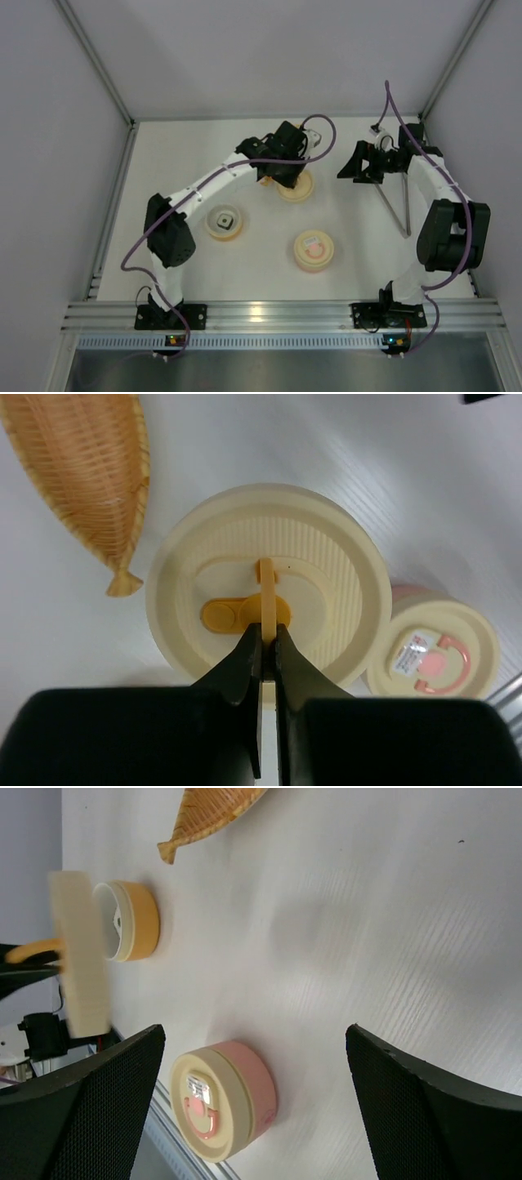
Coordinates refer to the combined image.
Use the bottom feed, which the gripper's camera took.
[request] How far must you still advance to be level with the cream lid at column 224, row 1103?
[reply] 1.2 inches.
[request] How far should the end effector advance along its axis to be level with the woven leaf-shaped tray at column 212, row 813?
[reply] 10.4 inches.
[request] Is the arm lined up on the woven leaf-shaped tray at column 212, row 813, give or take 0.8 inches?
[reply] No.
